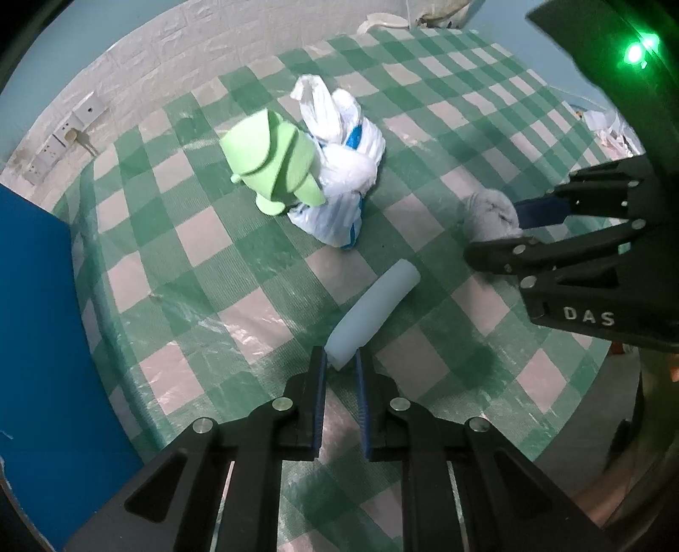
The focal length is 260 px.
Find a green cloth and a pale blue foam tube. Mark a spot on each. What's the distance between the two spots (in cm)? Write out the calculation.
Green cloth: pixel (225, 294), depth ≈ 14.0 cm
Pale blue foam tube: pixel (371, 311), depth ≈ 12.3 cm
Offset across the image ≈ 8.1 cm
Depth offset = 14.0 − 12.3 = 1.7 cm
Straight-line distance = √(offset across the image² + depth offset²) = √(8.1² + 1.7²) = 8.3 cm
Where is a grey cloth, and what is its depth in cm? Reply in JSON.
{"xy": [491, 217], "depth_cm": 12.5}
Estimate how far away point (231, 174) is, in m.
0.160
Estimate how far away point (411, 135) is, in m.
0.181
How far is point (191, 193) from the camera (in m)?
0.153
